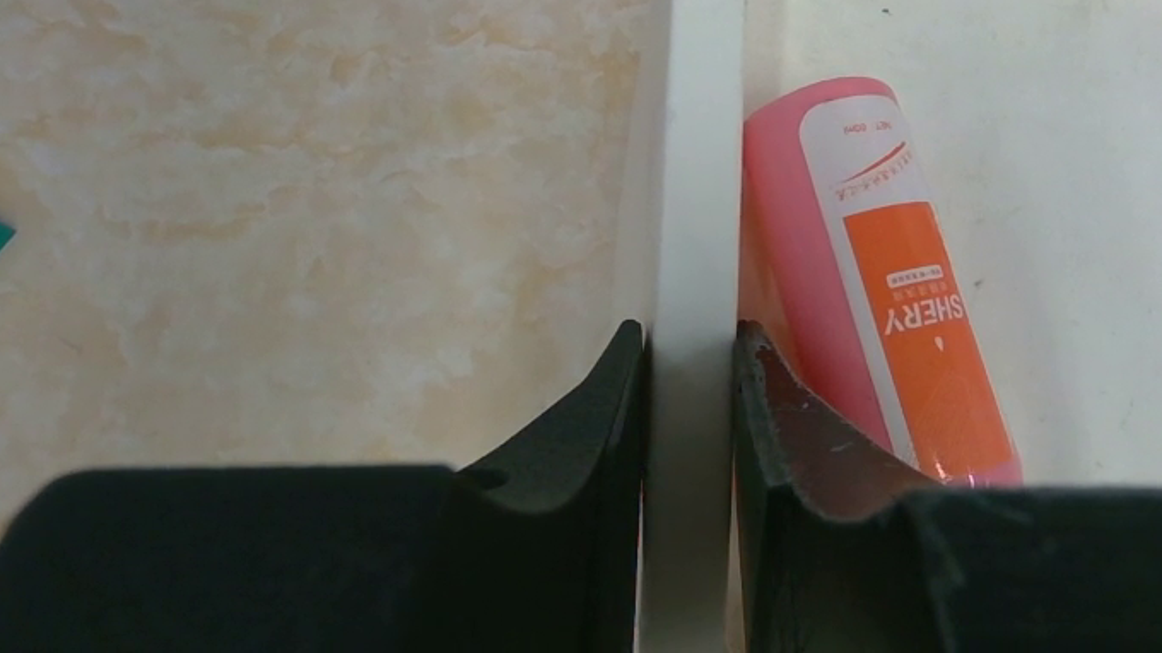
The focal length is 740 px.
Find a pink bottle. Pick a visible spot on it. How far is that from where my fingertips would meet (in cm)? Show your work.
Where the fingertips would meet: at (694, 339), depth ≈ 14.9 cm
Pink bottle: at (882, 296), depth ≈ 14.4 cm
Ahead = object depth - fingertip depth = 14.4 - 14.9 = -0.5 cm
Right of the fingertips ≈ 3.7 cm
Down from the fingertips ≈ -0.9 cm
Straight-line distance = √(ahead² + right² + down²) = √((-0.5)² + 3.7² + (-0.9)²) = 3.8 cm
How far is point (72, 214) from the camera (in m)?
0.368
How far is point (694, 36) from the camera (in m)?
0.139
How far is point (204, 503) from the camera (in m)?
0.033
